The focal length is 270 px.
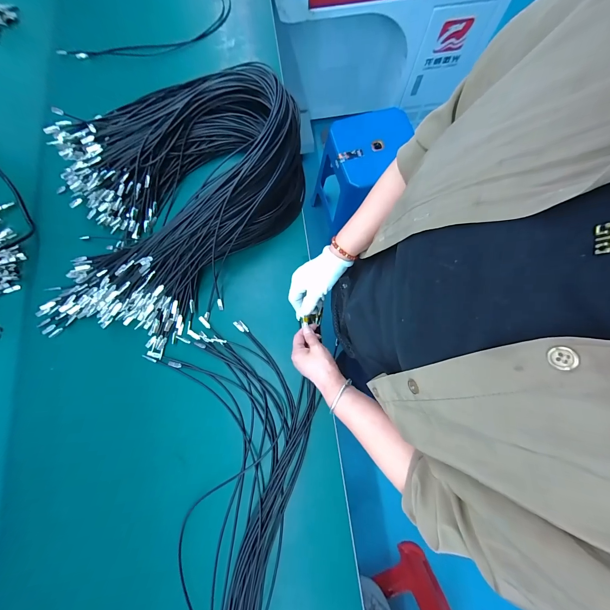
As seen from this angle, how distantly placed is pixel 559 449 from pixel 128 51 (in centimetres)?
107.2

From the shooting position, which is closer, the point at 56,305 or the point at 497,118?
the point at 497,118

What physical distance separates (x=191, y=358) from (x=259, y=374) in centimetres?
13.2

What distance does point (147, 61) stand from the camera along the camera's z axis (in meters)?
0.697

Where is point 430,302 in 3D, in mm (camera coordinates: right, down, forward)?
(89, -2, 190)

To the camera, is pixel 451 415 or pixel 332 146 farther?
pixel 332 146

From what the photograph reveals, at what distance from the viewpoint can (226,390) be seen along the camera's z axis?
0.508m

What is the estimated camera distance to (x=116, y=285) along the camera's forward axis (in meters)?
0.499

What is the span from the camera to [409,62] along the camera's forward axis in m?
1.090

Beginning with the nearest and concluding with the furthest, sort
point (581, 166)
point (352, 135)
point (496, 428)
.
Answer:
point (581, 166), point (496, 428), point (352, 135)

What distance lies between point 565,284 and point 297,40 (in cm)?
126.8

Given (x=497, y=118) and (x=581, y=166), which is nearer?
(x=581, y=166)

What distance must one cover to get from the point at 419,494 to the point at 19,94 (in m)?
1.176

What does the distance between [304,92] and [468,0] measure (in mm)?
667

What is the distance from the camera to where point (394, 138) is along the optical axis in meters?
0.940

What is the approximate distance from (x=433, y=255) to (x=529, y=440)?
0.121m

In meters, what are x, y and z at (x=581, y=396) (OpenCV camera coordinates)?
(0.125, 0.042, 0.121)

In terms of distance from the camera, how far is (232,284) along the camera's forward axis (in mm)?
555

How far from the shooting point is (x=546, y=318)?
5.39 inches

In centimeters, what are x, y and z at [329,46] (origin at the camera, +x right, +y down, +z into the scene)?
(9.7, -100.9, 104.4)

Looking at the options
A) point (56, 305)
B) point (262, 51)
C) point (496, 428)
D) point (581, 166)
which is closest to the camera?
point (581, 166)

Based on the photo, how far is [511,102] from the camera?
162 mm

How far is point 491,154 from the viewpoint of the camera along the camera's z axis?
0.539 ft
